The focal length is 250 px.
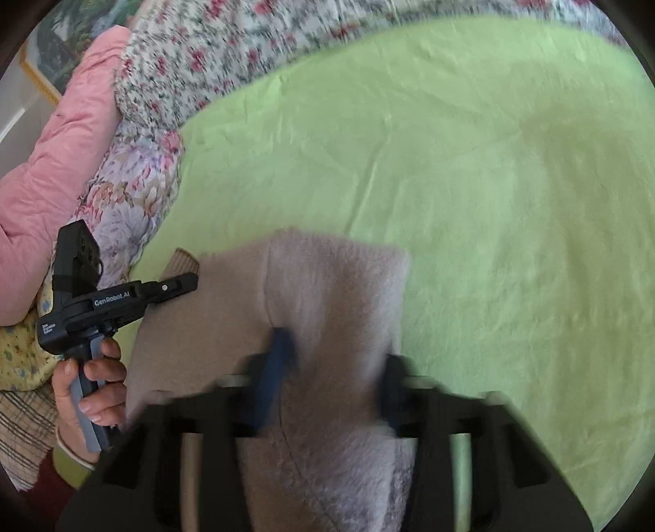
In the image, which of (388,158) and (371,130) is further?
(371,130)

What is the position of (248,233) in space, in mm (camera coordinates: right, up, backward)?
(-79, 38, -248)

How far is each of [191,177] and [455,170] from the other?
1.459 feet

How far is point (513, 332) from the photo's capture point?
0.349 feet

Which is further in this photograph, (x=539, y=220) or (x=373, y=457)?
(x=539, y=220)

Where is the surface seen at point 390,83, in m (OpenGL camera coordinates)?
(0.075, 0.218, -0.227)

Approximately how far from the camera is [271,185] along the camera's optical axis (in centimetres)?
27.2

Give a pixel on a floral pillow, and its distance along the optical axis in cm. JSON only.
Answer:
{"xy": [131, 192], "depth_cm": 41.0}

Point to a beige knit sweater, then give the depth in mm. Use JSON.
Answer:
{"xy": [328, 287], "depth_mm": 117}

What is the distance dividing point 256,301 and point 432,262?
10.7cm

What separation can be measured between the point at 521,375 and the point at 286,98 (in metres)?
0.42

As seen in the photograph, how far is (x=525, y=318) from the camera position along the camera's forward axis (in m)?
0.11

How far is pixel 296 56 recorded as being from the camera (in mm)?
276

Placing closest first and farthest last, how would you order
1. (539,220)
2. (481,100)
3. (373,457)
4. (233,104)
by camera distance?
(373,457)
(539,220)
(481,100)
(233,104)

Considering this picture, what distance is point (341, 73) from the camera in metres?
0.26

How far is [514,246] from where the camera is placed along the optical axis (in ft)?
0.41

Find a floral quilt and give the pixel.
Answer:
(246, 49)

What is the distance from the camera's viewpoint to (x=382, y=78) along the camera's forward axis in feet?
0.76

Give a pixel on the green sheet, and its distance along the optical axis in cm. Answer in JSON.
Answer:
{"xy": [491, 205], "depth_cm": 14.3}

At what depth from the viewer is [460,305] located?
12.9cm

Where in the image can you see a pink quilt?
(62,164)

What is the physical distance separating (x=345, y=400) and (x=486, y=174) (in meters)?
0.18
